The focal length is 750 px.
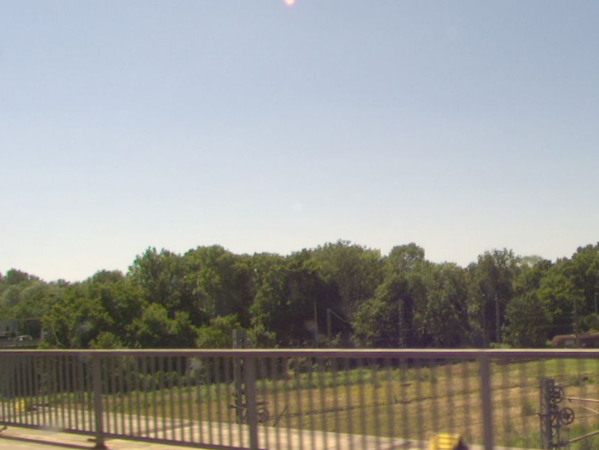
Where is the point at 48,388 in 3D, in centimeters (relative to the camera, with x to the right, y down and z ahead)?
(-276, 178, 882)

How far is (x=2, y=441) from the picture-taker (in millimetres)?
9296

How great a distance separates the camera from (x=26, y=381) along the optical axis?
30.3ft

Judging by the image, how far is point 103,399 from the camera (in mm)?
8135

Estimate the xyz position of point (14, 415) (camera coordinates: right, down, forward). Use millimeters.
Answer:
(-3326, 2199, 9363)

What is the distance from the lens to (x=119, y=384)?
7711 mm

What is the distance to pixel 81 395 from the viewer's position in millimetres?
8338

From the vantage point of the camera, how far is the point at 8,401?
9.49m

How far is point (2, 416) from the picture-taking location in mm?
9557

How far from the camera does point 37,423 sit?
9.00 m

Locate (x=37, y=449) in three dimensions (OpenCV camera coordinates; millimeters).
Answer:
(-2801, 2363, 8472)

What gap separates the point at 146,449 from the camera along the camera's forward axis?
26.6 ft
